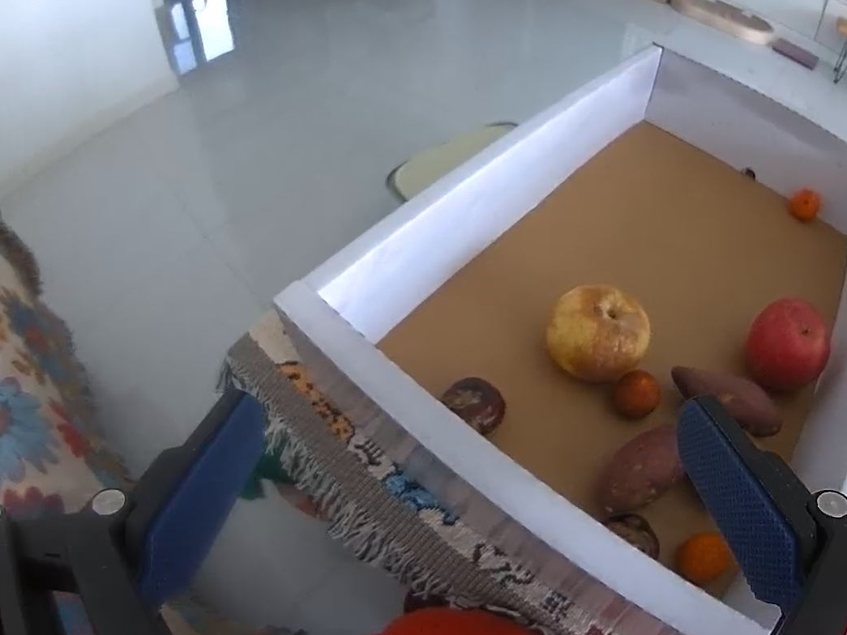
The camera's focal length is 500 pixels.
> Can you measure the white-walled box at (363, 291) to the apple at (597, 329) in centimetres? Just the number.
14.2
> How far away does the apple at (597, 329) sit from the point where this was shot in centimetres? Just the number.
29.4
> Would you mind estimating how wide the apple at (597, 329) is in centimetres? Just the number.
6.6
